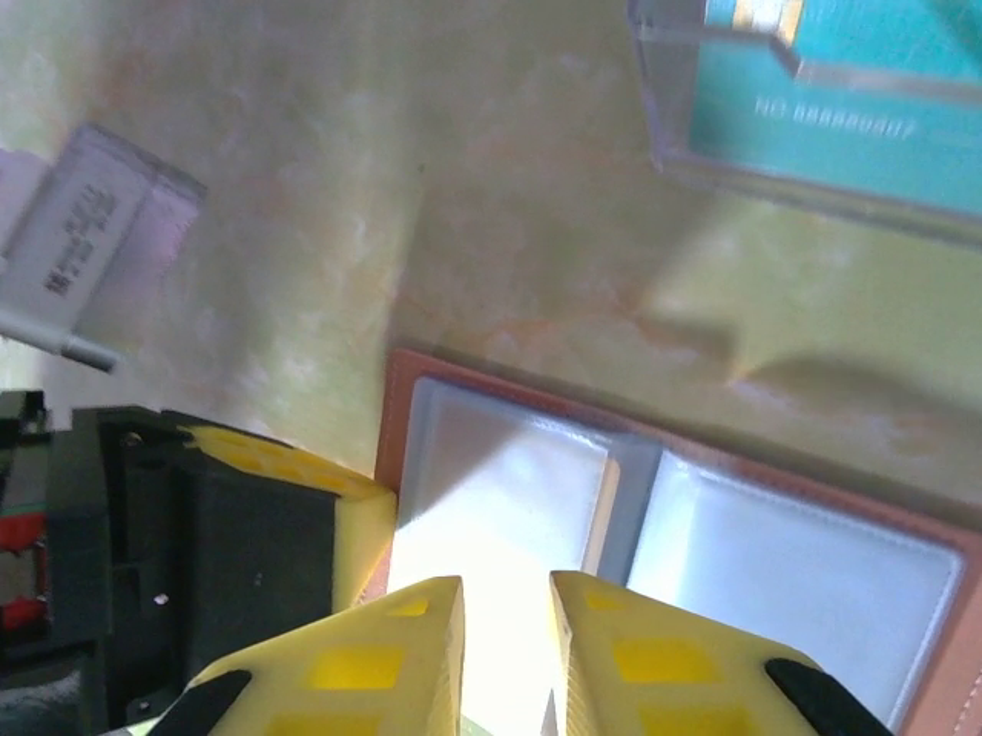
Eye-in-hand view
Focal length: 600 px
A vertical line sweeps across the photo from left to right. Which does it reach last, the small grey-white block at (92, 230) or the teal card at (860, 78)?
The teal card
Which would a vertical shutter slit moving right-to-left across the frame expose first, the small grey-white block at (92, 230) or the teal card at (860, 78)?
The teal card
